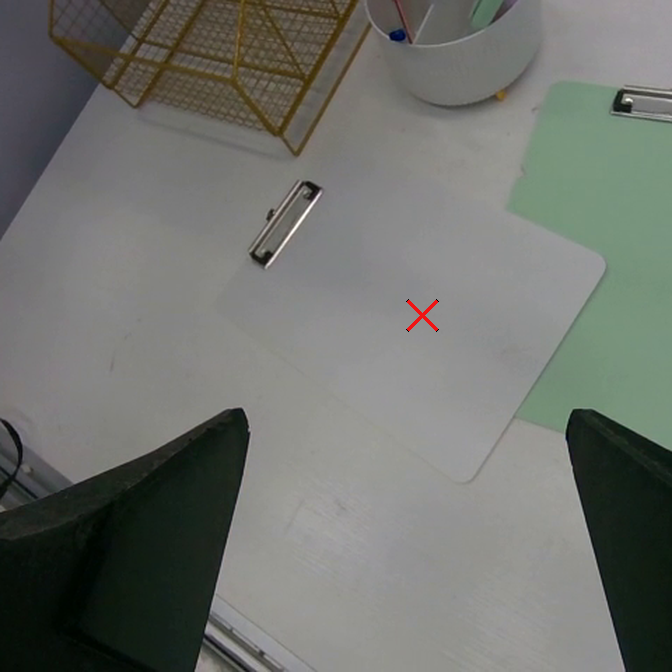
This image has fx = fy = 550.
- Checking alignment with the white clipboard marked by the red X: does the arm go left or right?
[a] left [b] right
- b
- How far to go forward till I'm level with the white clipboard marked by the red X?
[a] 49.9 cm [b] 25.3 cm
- b
